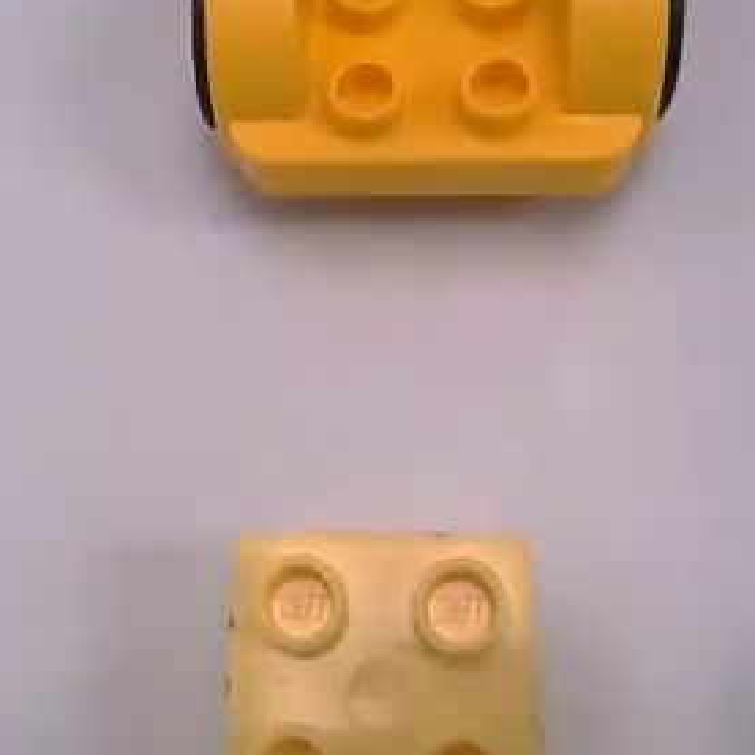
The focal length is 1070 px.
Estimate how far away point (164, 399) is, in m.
0.142
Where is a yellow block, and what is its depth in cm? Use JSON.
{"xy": [382, 652], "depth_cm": 10.7}
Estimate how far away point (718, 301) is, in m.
0.140
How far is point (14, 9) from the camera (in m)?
0.171
